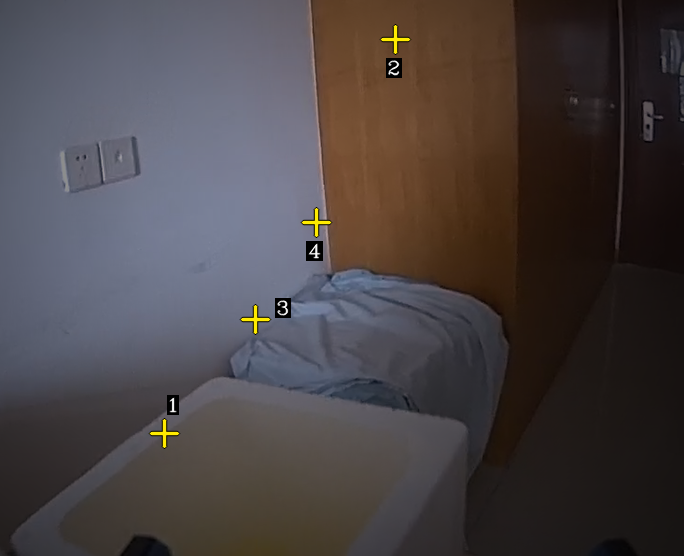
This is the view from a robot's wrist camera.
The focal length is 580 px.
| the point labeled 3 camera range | 1.5 m |
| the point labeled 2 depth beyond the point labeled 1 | 1.1 m |
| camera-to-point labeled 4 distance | 1.7 m |
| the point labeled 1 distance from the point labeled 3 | 1.2 m |
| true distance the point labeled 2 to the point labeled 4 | 0.6 m |
